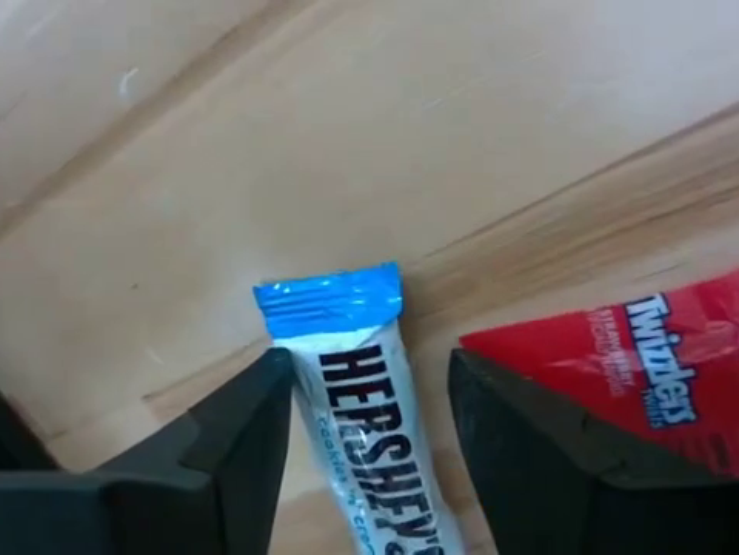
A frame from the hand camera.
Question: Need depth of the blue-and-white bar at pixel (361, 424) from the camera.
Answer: Around 10.0 centimetres.

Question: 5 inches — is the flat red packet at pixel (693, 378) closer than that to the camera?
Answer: Yes.

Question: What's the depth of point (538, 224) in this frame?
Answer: Around 9.9 centimetres.

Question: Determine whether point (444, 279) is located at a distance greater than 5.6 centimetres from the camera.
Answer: Yes.

